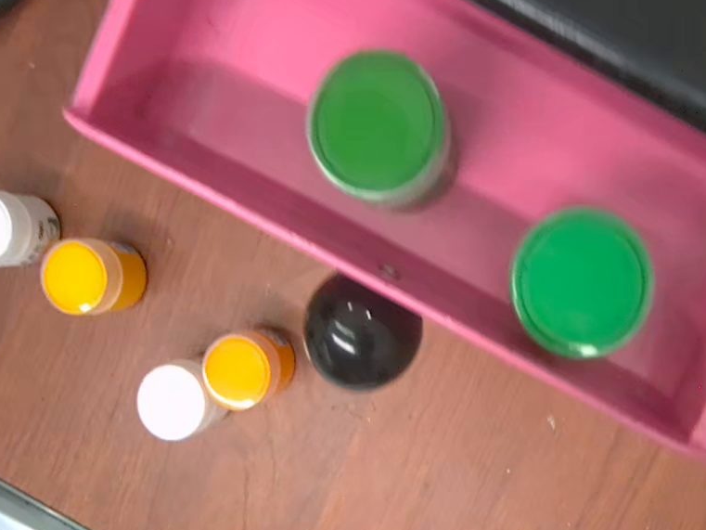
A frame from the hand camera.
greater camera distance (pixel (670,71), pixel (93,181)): pixel (93,181)
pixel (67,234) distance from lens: 36.3 centimeters
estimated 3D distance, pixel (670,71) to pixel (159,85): 13.6 centimeters
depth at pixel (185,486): 34.4 centimeters
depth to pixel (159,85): 19.0 centimeters
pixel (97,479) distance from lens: 35.7 centimeters
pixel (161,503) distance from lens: 34.8 centimeters
